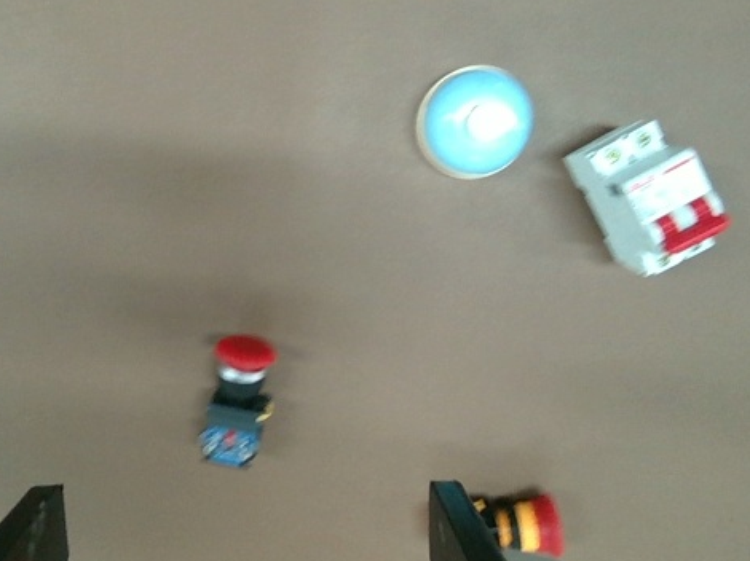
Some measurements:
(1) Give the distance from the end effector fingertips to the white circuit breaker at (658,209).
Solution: Close to 0.258 m.
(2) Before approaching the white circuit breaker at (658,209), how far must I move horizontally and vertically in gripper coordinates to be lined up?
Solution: Move 0.197 m right and 0.072 m up.
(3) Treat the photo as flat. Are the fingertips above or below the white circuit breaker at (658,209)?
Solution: In the photo, the fingertips are below the white circuit breaker at (658,209).
